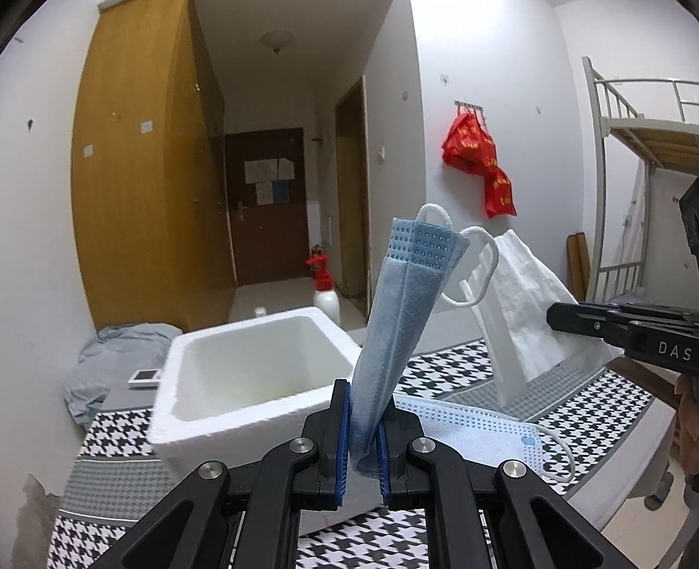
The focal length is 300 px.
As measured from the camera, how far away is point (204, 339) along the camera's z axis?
0.286 metres

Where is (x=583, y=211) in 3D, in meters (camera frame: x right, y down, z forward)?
(1.924, -0.663, 1.841)

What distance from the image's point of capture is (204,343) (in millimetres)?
286

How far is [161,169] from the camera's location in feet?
3.651

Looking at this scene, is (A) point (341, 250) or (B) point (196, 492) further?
(A) point (341, 250)

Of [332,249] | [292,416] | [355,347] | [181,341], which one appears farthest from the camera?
[332,249]

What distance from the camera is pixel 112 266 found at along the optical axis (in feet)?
3.728

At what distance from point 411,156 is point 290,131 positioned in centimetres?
263.7

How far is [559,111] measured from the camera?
1536mm

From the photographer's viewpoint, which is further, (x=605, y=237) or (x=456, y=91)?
(x=605, y=237)

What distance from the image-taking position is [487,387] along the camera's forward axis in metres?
0.411

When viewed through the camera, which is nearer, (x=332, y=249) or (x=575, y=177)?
(x=575, y=177)

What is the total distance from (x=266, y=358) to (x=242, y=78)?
3.545 meters

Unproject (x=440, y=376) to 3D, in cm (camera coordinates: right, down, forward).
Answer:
(15.1, 14.9, 45.6)

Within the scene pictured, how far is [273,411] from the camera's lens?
168 millimetres

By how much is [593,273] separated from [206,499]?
5.314 feet

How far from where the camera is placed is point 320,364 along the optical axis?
298 mm

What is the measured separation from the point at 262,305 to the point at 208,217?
1175mm

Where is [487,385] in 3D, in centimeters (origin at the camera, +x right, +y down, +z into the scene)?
(22.0, 15.7, 41.6)

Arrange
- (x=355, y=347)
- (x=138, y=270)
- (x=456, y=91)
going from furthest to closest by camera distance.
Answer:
1. (x=456, y=91)
2. (x=138, y=270)
3. (x=355, y=347)

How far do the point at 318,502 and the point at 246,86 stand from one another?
13.288ft

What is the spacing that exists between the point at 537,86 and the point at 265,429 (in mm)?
2407

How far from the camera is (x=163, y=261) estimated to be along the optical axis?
1225 millimetres
